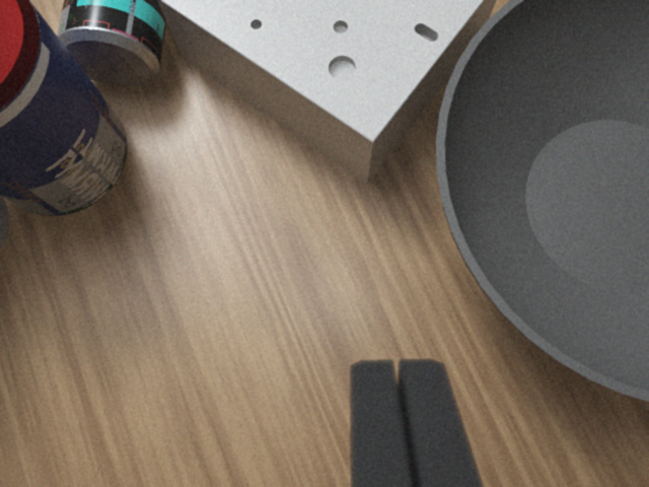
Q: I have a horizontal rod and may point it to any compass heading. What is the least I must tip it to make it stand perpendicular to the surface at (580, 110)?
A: 57 degrees
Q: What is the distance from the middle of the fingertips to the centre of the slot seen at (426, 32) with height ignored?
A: 171 mm
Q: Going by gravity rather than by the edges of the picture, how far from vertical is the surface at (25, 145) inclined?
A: 0 degrees
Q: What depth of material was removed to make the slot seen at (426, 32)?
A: 8 mm
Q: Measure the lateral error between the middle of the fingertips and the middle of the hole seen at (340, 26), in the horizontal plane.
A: 171 mm
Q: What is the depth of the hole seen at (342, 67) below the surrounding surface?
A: 5 mm
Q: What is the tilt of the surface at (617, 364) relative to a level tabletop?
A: 52 degrees
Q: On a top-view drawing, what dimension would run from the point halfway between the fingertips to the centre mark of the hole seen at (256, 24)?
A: 179 mm
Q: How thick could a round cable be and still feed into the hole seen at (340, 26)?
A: 7 mm
